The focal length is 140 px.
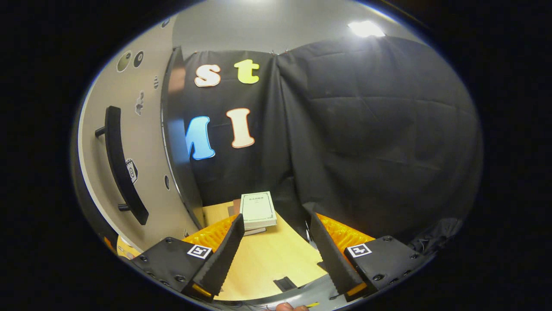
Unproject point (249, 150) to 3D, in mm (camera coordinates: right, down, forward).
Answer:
(-81, -27, 411)

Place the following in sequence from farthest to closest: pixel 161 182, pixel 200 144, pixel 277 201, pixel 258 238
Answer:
pixel 277 201 → pixel 200 144 → pixel 258 238 → pixel 161 182

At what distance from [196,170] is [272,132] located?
258mm

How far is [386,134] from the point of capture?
223mm

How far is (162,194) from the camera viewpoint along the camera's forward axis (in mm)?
107

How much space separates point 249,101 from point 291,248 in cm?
44.3

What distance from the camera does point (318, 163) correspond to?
14.62 inches

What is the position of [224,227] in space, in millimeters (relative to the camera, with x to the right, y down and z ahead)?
(-49, 73, 107)

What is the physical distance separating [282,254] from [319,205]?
0.22 metres

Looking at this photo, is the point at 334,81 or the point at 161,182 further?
the point at 334,81

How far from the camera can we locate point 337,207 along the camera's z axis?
339 mm

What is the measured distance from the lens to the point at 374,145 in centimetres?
25.4

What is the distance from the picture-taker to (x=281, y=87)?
1.278ft

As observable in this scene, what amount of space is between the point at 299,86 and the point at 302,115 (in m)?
0.10

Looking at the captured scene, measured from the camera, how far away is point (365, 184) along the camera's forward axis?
11.13 inches

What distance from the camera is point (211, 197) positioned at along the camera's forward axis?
36.7 cm

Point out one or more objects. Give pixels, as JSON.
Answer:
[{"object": "table", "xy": [263, 263]}, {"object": "door", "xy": [129, 142]}]

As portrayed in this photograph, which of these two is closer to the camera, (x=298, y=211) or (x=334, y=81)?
(x=334, y=81)
